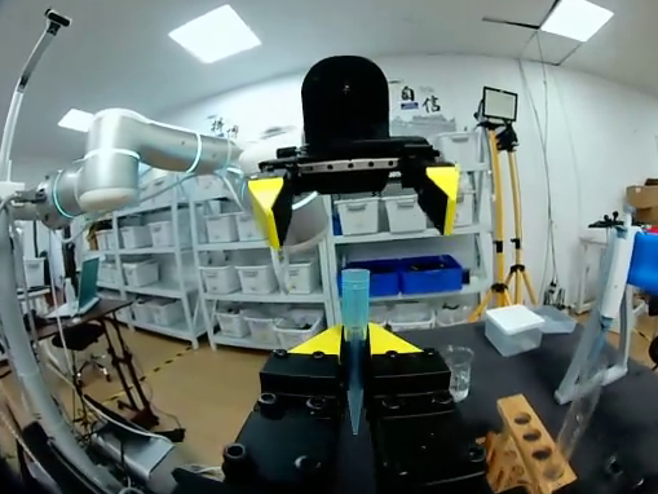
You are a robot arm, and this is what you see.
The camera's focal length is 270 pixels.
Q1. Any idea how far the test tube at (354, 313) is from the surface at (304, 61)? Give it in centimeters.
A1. About 280.1 cm, straight-line.

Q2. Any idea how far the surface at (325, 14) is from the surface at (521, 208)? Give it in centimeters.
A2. About 235.9 cm, straight-line.

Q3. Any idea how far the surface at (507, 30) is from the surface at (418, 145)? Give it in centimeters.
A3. About 261.6 cm, straight-line.

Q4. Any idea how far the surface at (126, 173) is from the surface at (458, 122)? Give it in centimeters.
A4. About 246.3 cm, straight-line.

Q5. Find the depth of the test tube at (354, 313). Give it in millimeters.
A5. That's 105 mm.

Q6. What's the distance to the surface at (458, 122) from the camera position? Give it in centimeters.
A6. 205.3 cm from the camera.

